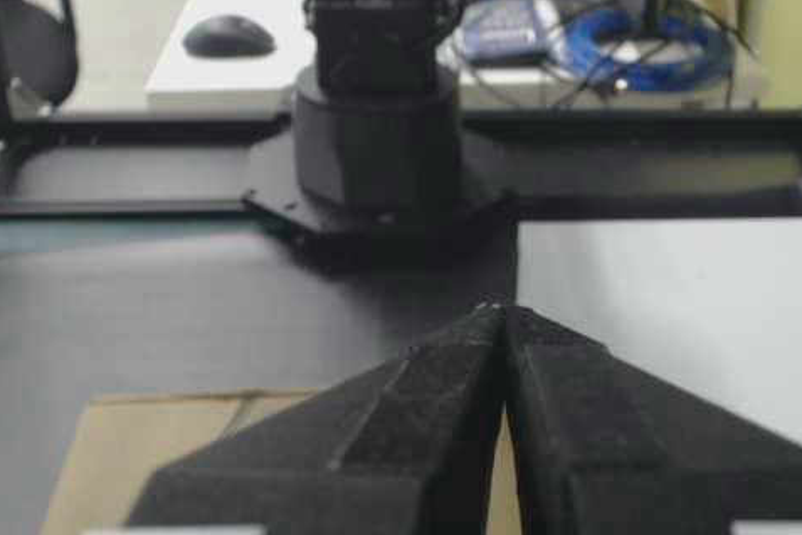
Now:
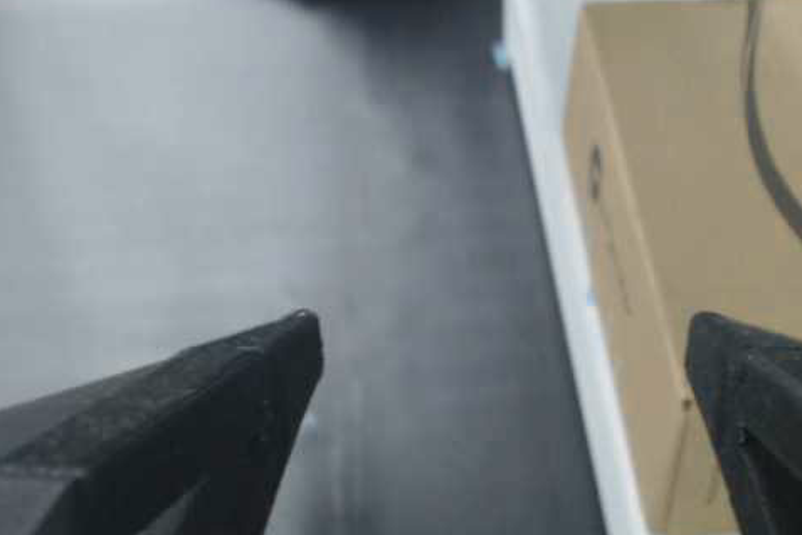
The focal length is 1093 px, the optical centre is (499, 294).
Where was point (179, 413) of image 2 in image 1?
on the gripper
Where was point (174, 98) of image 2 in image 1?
[195, 352]
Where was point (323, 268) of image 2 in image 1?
hidden
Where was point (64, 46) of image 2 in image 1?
[95, 302]
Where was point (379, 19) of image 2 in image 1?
[397, 289]
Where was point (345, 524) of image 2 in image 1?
out of view
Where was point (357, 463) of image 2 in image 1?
out of view
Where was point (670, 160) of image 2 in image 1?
hidden
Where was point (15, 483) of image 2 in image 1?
on the gripper
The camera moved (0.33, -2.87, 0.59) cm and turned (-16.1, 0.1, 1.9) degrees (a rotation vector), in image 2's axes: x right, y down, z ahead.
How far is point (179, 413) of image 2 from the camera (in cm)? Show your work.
Same point in image 1: it moves with the camera, so can't triangulate
Estimated depth ≈ 10.7 cm
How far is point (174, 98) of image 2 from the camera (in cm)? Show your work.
Same point in image 1: (195, 352)
Lens distortion: small
With the camera's turn undone = (195, 352) rotated by (16.1, -0.1, -1.9) degrees = (183, 51)
Shift in y = 51 - 98 = -47 px
Pixels from centre = 51 - 294 = -243 px
Depth = (focal length × move down - pixels from centre × move ahead) / shift = (1093 × (-2.87) - (-243) × 0.59) / (-47) = (-3136.91 - (-143.37)) / (-47) = -2993.54 / (-47) = 63.7 cm
